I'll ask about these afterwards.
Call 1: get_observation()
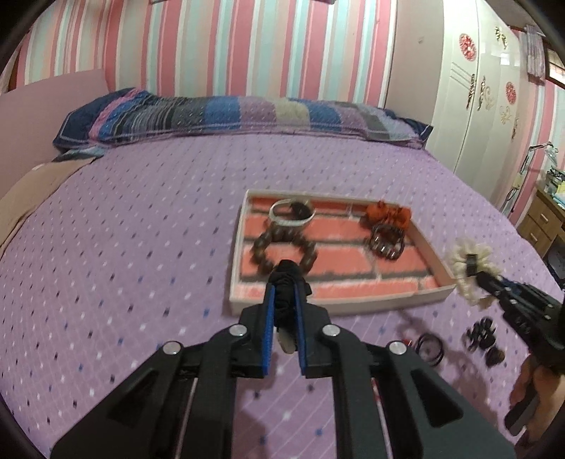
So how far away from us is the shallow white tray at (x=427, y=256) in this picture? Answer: Close to 33.7 centimetres.
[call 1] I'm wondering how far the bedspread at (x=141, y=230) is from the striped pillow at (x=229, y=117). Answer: It's about 73.6 centimetres.
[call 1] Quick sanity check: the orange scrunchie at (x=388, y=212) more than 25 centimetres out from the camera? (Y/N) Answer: Y
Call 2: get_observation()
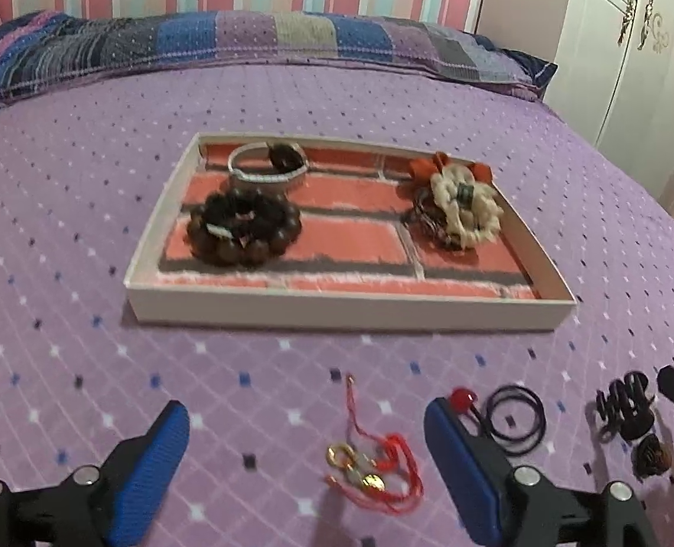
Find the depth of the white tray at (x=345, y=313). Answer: 22.7 centimetres from the camera.
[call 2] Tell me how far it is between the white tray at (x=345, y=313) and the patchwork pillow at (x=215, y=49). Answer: 90.5 centimetres
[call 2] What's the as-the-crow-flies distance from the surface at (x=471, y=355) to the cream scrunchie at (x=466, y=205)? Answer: Roughly 15.1 centimetres.
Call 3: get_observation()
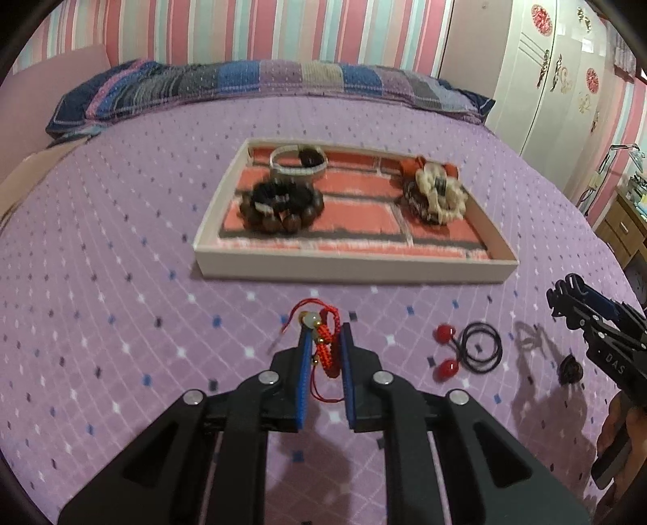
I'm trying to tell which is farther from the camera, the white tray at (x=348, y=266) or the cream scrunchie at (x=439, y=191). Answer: The cream scrunchie is further.
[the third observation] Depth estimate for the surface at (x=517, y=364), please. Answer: It's about 16.9 centimetres away.
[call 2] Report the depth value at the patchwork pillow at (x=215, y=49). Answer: Looks like 79.8 centimetres.
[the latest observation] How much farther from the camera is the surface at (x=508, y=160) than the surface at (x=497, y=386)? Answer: It's 47.1 centimetres deeper.
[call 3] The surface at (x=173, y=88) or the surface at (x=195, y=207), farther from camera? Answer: The surface at (x=173, y=88) is deeper.
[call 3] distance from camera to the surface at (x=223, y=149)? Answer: 39.0 centimetres, roughly.
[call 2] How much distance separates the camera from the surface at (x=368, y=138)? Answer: Around 49.1 centimetres.
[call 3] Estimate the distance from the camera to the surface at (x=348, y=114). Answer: About 64.4 centimetres from the camera.
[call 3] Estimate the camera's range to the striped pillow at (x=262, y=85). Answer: That's 74.0 centimetres.
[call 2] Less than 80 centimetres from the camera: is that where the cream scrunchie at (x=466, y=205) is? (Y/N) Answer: Y
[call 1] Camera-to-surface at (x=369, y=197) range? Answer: About 50.9 centimetres.
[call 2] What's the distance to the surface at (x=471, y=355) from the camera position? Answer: 24.3 centimetres, roughly.
